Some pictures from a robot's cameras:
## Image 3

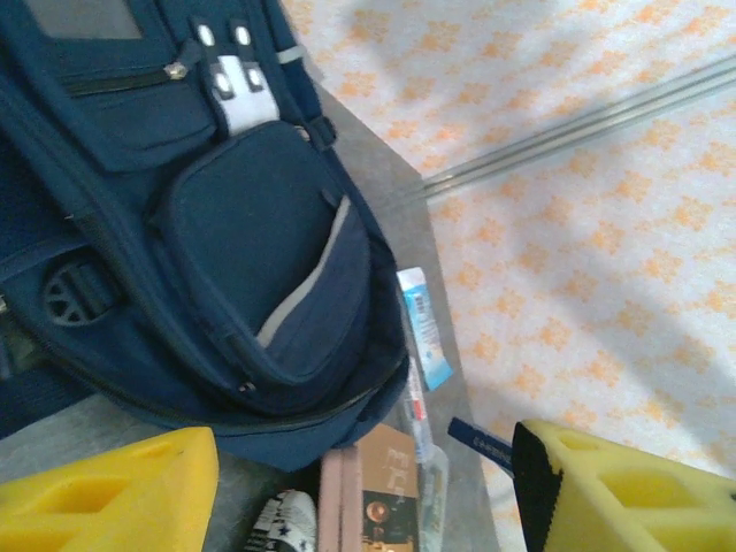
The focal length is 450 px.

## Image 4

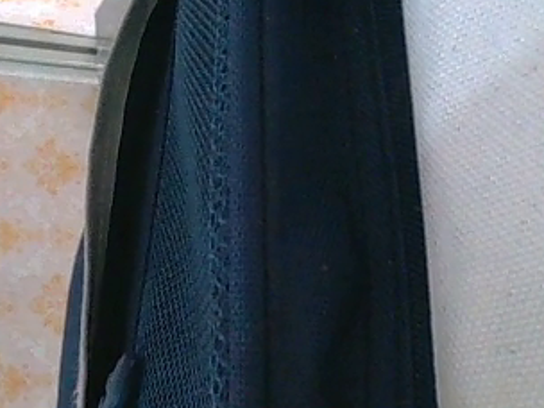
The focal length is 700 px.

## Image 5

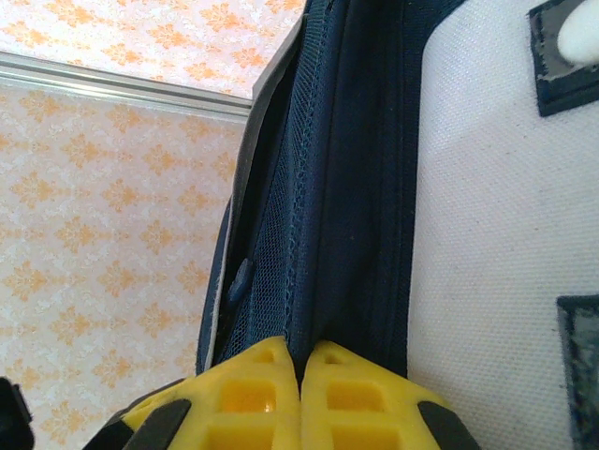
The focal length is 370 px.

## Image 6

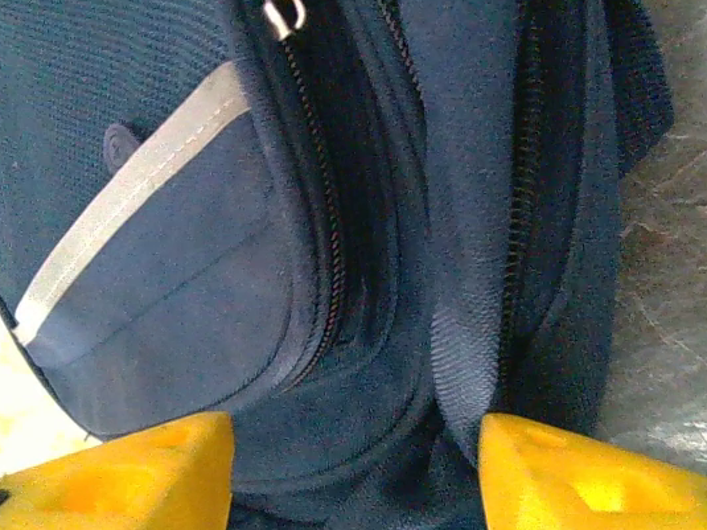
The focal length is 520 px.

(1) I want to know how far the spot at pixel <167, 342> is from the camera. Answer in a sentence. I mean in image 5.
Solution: In camera coordinates, the spot at pixel <167, 342> has a depth of 626 millimetres.
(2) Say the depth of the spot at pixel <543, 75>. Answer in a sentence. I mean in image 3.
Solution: Looking through the camera, the spot at pixel <543, 75> is about 670 millimetres away.
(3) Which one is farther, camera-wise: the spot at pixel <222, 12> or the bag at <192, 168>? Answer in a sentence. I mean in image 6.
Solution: Depth comparison of the spot at pixel <222, 12> and the bag at <192, 168>: the farther is the bag at <192, 168>.
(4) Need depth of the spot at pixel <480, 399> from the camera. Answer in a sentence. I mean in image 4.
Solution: The spot at pixel <480, 399> appears at a camera distance of 99 millimetres.
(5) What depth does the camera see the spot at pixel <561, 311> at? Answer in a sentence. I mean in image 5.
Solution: The scene depth at the spot at pixel <561, 311> is 72 millimetres.
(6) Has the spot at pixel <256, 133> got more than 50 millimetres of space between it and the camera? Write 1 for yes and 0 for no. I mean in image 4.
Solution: 1
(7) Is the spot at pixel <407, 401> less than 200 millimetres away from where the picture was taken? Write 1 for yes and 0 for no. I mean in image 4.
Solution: 1
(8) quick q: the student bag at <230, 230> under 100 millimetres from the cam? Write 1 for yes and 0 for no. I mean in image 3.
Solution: 0
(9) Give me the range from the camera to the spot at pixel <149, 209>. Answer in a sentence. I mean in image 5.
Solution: The distance between the lens and the spot at pixel <149, 209> is 644 millimetres.
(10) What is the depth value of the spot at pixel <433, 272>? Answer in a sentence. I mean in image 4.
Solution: The spot at pixel <433, 272> lies at roughly 113 millimetres from the camera.
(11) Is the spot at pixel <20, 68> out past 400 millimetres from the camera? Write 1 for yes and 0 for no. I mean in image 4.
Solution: 1
